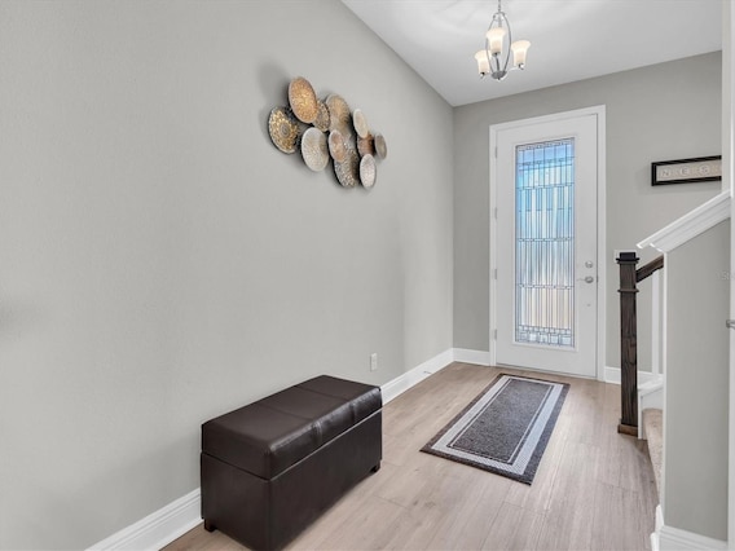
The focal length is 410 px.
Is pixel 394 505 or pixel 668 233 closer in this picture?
pixel 668 233

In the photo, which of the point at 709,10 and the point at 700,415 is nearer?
the point at 700,415

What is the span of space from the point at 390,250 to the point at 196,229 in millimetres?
1749

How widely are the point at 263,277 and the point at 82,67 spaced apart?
3.57 feet

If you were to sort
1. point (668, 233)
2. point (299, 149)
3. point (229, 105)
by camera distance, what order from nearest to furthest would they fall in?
point (668, 233) → point (229, 105) → point (299, 149)

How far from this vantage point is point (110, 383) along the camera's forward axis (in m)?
1.43

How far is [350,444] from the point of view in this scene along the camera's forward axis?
1.92 m

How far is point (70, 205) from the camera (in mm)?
1319

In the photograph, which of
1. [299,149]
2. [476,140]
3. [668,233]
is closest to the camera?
[668,233]

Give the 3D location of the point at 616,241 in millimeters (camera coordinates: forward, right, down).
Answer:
(3689, 2183, -302)

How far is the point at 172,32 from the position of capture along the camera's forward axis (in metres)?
1.63

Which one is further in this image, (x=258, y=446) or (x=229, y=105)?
(x=229, y=105)

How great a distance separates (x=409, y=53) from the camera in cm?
331

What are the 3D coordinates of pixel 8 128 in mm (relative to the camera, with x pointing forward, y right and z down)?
(1178, -1062, -434)

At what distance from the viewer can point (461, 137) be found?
4378 mm

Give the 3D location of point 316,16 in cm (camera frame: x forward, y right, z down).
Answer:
(243, -31, -154)

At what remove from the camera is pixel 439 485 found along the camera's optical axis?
2051mm

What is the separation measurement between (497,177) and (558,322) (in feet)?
5.01

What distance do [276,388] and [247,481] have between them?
63 cm

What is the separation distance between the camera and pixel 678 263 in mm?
1511

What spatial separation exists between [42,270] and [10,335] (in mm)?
209

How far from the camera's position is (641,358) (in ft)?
11.9

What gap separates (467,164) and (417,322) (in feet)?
5.99
